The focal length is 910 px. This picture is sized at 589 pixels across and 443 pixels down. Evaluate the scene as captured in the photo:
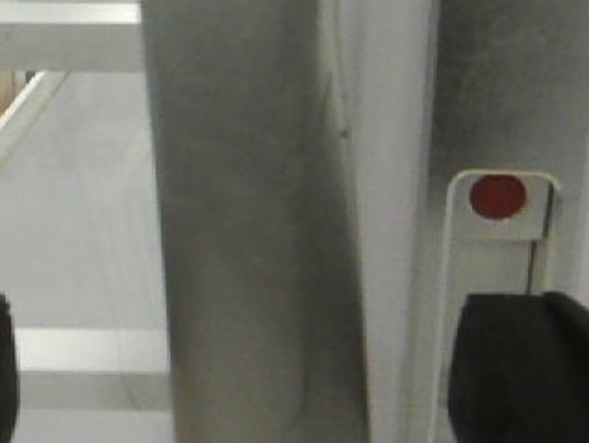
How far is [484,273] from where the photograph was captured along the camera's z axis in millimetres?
228

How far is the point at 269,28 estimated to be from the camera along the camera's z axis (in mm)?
90

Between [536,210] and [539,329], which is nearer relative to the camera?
[539,329]

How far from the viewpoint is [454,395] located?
114mm

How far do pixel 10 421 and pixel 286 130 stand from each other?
0.047 metres

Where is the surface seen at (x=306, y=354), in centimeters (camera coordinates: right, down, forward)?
(0.1, 1.5, 10.7)

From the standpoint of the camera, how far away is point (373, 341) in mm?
245

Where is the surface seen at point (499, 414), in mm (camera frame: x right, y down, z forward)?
(20, 19, 95)

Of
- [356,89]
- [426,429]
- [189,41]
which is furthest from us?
[426,429]

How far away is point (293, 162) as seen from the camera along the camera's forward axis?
9.7 cm

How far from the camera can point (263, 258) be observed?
0.101 meters

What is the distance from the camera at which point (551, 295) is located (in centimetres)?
10.9

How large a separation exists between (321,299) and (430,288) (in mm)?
131

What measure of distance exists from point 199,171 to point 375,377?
16.1 centimetres

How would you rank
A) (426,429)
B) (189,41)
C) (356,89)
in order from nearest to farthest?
(189,41)
(356,89)
(426,429)

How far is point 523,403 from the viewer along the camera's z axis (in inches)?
3.52

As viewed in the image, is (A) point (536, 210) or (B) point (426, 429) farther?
(B) point (426, 429)

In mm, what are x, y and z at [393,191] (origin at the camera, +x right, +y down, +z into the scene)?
(24, -7, 223)

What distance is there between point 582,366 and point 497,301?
0.042ft

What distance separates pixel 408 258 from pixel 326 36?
5.55 inches

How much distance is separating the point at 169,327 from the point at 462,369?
1.33 inches

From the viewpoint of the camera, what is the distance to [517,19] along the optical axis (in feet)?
0.657
